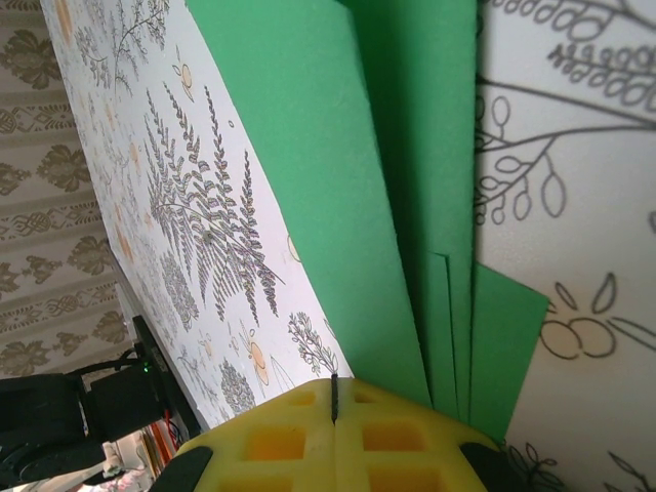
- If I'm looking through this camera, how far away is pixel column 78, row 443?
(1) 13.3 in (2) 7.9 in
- 1
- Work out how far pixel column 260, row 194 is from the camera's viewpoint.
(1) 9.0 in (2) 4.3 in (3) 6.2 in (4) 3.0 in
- 2
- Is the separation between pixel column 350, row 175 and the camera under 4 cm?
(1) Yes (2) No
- 2
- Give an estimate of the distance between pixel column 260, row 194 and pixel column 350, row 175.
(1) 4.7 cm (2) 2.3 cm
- 1
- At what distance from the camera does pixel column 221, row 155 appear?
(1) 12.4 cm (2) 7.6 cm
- 1
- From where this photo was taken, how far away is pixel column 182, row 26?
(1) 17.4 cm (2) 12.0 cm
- 2
